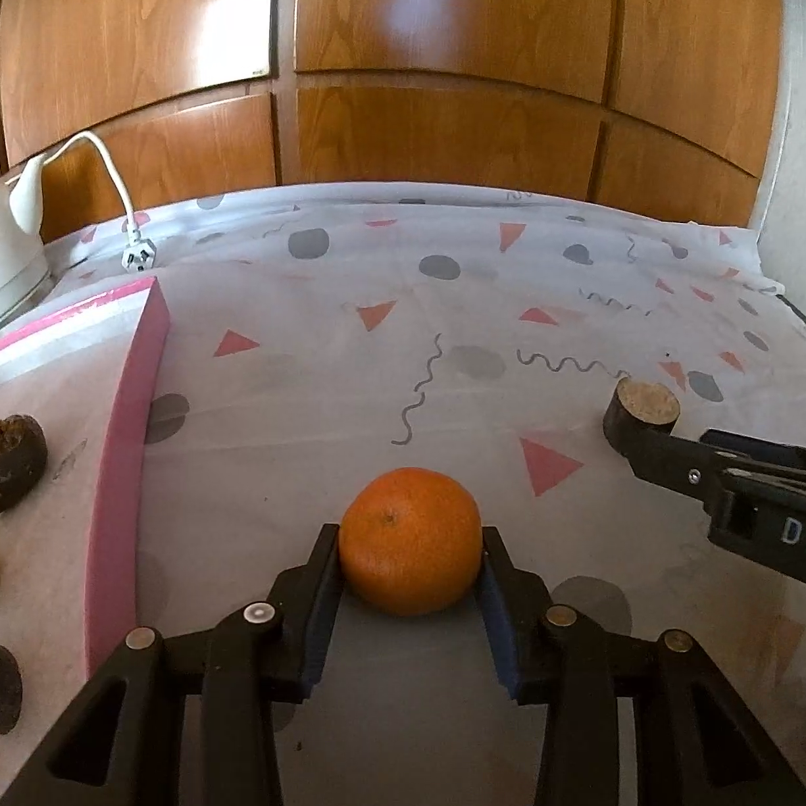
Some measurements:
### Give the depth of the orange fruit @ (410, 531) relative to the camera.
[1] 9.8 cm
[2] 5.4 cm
[1] 9.8 cm

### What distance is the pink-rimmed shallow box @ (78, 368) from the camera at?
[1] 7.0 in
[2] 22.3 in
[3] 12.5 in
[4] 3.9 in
[1] 7.0 in

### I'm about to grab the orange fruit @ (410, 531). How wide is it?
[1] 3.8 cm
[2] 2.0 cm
[1] 3.8 cm

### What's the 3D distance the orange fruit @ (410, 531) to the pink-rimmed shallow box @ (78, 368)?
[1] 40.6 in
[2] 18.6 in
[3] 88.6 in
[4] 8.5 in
[4] 8.5 in

